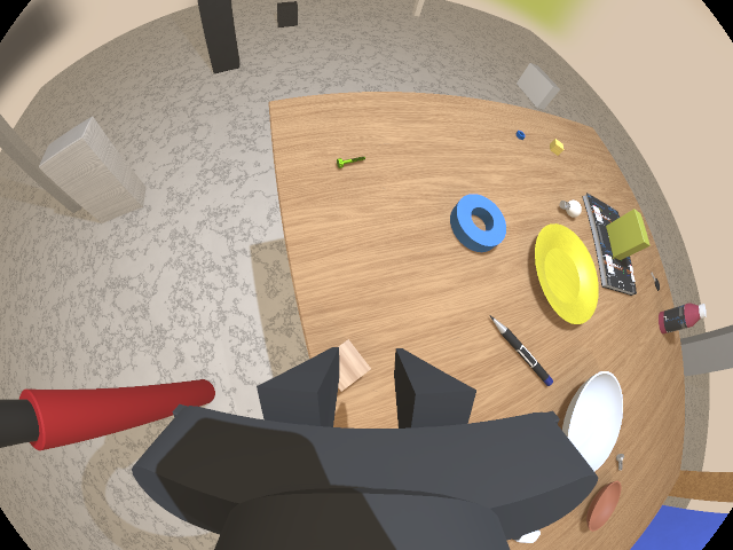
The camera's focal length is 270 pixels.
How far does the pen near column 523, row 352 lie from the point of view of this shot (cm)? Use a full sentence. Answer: The camera sees the pen near column 523, row 352 at a depth of 26.0 centimetres.
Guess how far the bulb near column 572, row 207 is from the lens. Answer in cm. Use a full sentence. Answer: In this image, the depth of the bulb near column 572, row 207 is roughly 33.4 centimetres.
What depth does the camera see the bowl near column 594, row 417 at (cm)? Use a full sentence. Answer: Seen from the camera, the bowl near column 594, row 417 lies at a depth of 25.3 centimetres.
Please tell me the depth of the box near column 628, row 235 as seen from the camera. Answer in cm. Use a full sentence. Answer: The box near column 628, row 235 sits 30.1 centimetres from the camera.
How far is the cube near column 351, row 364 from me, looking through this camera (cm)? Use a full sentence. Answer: Looking through the camera, the cube near column 351, row 364 is about 21.1 centimetres away.
